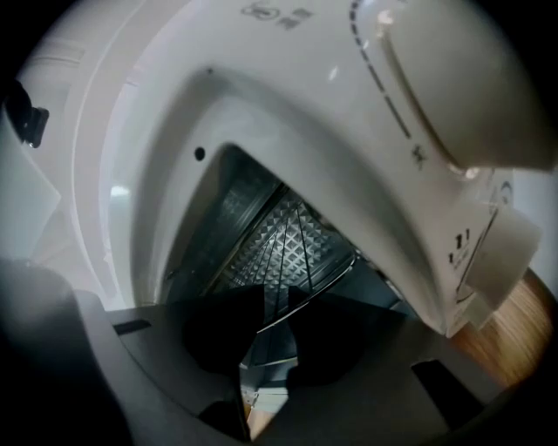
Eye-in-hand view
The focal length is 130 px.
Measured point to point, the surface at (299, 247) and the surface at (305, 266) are 54mm apart.
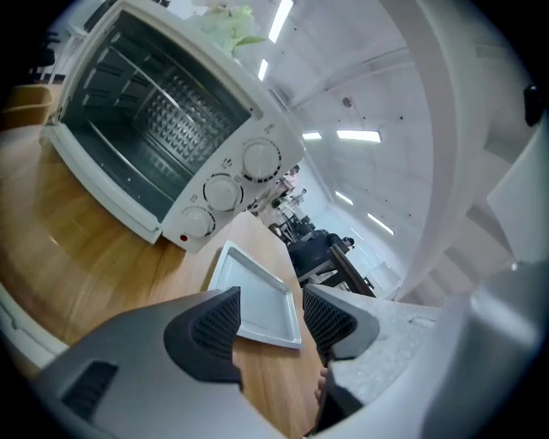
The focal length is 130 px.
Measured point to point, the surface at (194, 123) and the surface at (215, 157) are 55mm apart.
